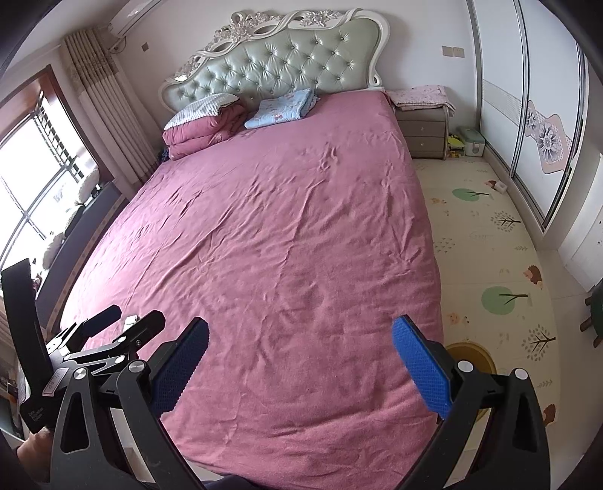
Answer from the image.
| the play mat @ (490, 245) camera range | 957 mm |
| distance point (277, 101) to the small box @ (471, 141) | 1610 mm |
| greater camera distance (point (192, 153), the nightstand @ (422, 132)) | point (192, 153) |
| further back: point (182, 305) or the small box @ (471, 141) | the small box @ (471, 141) |
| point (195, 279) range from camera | 677 mm |
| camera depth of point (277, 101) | 1515 mm |
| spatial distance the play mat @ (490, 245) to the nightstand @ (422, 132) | 949 mm |
